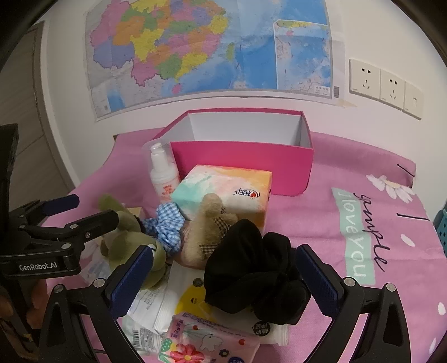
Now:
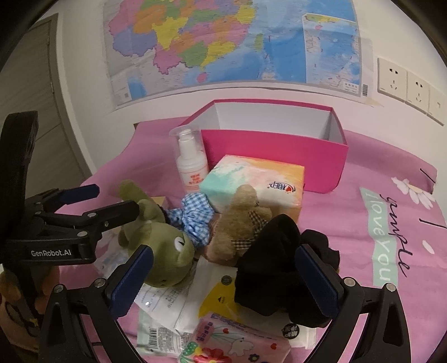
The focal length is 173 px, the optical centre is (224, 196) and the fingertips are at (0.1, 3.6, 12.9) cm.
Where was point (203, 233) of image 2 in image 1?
[175, 239]
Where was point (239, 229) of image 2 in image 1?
[206, 235]
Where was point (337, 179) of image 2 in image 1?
[305, 182]
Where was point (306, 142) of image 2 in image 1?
[273, 148]
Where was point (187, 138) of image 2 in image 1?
[158, 152]
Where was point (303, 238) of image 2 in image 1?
[265, 240]
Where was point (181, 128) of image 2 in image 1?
[154, 141]
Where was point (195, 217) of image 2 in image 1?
[167, 225]
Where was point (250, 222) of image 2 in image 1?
[216, 228]
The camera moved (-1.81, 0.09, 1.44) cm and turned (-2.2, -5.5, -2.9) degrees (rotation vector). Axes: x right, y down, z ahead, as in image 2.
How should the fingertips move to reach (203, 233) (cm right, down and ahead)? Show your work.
In image 1: (175, 239)
Lens distortion: too large to triangulate
Depth by eye ≈ 18.1 cm
Right of the camera = (x - centre x) * depth / focal length = (203 - 224) * 18.1 / 173 = -2.2 cm
Down from the camera = (y - centre y) * depth / focal length = (233 - 196) * 18.1 / 173 = 3.9 cm
Offset = (right, down, depth) - fingertips = (-2.2, 3.9, 18.1) - (0.1, 3.6, 12.9) = (-2.3, 0.3, 5.2) cm
If I closed now, would that point be between the fingertips? no
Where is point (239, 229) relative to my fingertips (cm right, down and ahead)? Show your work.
In image 1: (206, 235)
Lens distortion: small
Corrected for the turn = (206, 235) rotated by (2.2, 5.5, 2.9) degrees = (221, 227)
Disparity in x = 221 - 239 = -18 px
Pixels from centre = 221 - 224 = -3 px
Depth = (focal length * move right - pixels from centre * move ahead) / disparity = (173 * (-1.81) - (-3) * 1.44) / (-18) = (-313.13 - (-4.32)) / (-18) = -308.81 / (-18) = 17.2 cm
Right of the camera = (x - centre x) * depth / focal length = (239 - 224) * 17.2 / 173 = 1.5 cm
Down from the camera = (y - centre y) * depth / focal length = (229 - 196) * 17.2 / 173 = 3.3 cm
Offset = (right, down, depth) - fingertips = (1.5, 3.3, 17.2) - (0.1, 3.6, 12.9) = (1.4, -0.3, 4.3) cm
If I closed now, would that point be between the fingertips? no
